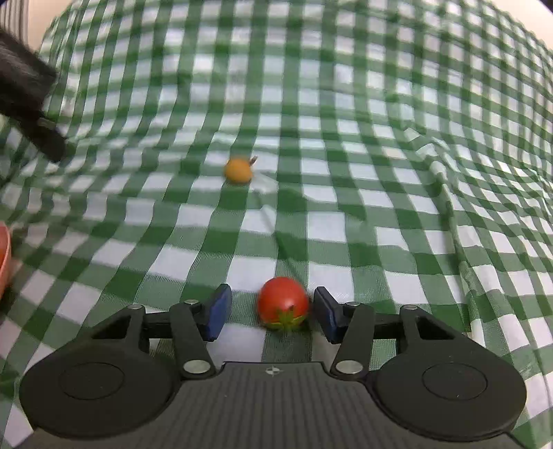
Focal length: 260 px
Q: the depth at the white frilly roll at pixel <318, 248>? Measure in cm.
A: no white frilly roll in view
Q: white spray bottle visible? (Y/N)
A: N
Q: Find a small orange fruit and give the pixel.
A: <238, 169>
Q: Find a red cherry tomato. Give the pixel, then the depth in cm.
A: <283, 304>, 13.8 cm
Q: closest to cam between the wrinkled green-and-white checked cloth at pixel <380, 172> and the surface at <456, 160>?
A: wrinkled green-and-white checked cloth at pixel <380, 172>
